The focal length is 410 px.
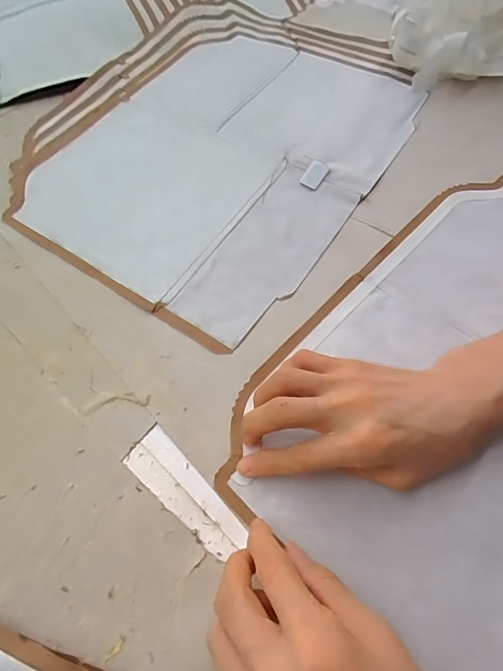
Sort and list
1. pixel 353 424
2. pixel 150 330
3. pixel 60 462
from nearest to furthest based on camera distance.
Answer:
pixel 353 424, pixel 60 462, pixel 150 330

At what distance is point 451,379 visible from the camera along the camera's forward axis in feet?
0.826

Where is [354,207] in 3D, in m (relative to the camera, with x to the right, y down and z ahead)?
(0.101, -0.125, 0.400)

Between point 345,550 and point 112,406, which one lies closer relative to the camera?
point 345,550

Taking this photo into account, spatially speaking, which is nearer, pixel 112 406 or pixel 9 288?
pixel 112 406

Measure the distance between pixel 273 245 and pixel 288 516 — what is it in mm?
226

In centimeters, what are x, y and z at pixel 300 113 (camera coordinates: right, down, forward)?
(5.7, -25.7, 47.4)

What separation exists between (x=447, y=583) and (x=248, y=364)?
0.606 feet

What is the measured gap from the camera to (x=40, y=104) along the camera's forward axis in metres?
0.512

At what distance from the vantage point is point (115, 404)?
0.994ft

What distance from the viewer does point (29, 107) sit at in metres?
0.510

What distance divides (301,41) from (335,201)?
1.012ft

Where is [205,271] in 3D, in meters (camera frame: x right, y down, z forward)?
(-0.041, -0.057, 0.363)

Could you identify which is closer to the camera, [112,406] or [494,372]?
[494,372]

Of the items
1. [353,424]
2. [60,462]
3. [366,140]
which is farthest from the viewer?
[366,140]

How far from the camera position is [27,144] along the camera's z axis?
1.544 ft

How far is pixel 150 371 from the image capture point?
12.33 inches

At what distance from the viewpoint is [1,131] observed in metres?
0.489

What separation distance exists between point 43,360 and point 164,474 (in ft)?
0.456

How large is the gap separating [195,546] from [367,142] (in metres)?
0.430

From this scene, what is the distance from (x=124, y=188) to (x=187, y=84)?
181mm

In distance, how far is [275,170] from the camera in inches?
16.67

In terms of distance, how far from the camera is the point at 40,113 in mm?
504
